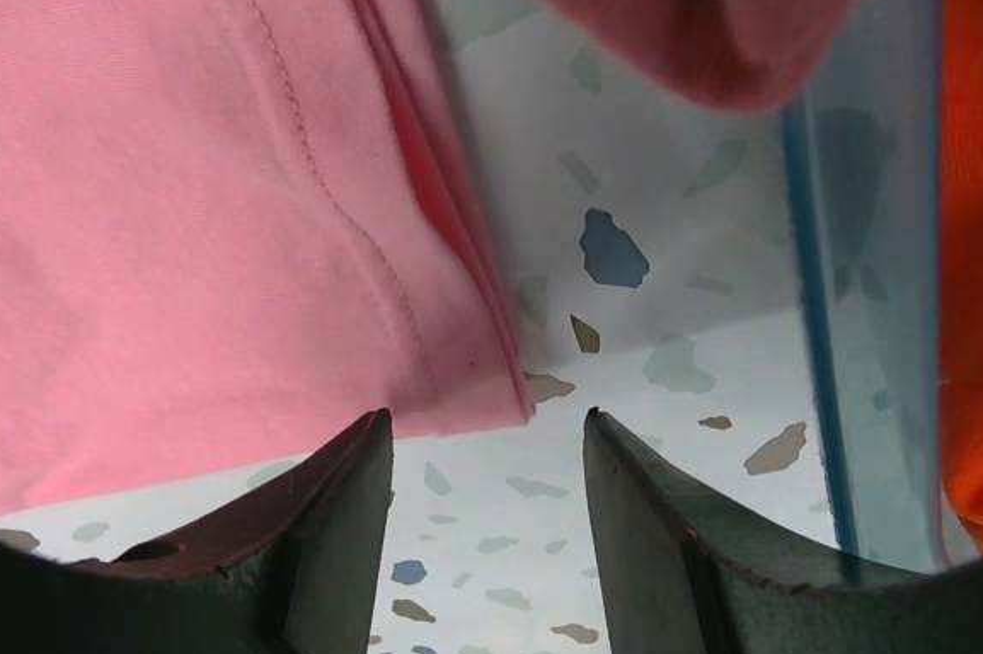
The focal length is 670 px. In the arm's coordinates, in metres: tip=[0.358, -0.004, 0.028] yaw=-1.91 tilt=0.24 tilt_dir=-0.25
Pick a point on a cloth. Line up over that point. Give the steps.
Cloth: pixel (726, 14)
Where the gripper would land: (488, 381)
Error right in the picture ≈ 0.039 m
Error up in the picture ≈ 0.083 m
Picture right, in the arm's axes = (cos(yaw), sin(yaw)) = (cos(-1.91), sin(-1.91)) = (-0.333, -0.943)
Picture up, in the arm's axes = (-sin(yaw), cos(yaw)) = (0.943, -0.333)
Move = error right · picture right + error up · picture up = 0.039 · (-0.333, -0.943) + 0.083 · (0.943, -0.333) = (0.065, -0.064) m
Goal = tip + move = (0.358, -0.004) + (0.065, -0.064) = (0.423, -0.068) m
Distance to move = √(0.065² + (-0.064)²) = 0.091 m
Already lined up (within 0.02 m)? 0.091 ≥ 0.02, so no
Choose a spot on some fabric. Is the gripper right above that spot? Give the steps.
Fabric: pixel (212, 251)
Where the gripper would land: (488, 381)
Error right in the picture ≈ -0.059 m
Error up in the picture ≈ 0.035 m
Picture right, in the arm's axes = (cos(yaw), sin(yaw)) = (cos(-1.91), sin(-1.91)) = (-0.333, -0.943)
Picture up, in the arm's axes = (-sin(yaw), cos(yaw)) = (0.943, -0.333)
Move = error right · picture right + error up · picture up = -0.059 · (-0.333, -0.943) + 0.035 · (0.943, -0.333) = (0.053, 0.044) m
Goal = tip + move = (0.358, -0.004) + (0.053, 0.044) = (0.411, 0.040) m
Distance to move = √(0.053² + 0.044²) = 0.069 m
Lined up (within 0.02 m)? 0.069 ≥ 0.02, so no
